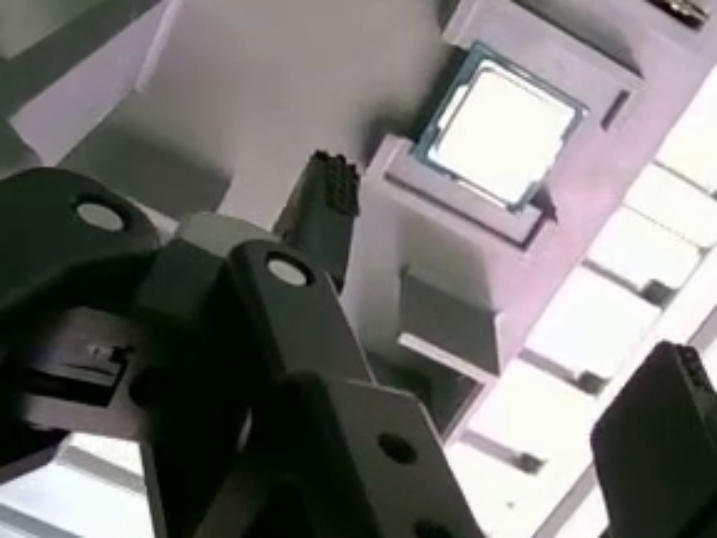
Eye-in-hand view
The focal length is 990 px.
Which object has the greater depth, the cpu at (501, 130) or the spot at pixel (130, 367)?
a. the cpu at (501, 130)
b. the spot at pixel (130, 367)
a
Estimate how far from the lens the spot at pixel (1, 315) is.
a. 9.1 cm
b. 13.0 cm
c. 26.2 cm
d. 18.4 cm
a
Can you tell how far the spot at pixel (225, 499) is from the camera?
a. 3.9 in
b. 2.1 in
a
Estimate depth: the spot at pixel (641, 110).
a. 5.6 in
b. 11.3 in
b
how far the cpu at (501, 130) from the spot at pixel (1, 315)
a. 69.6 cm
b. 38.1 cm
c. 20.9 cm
c
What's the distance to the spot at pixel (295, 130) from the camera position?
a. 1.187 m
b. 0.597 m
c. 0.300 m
c
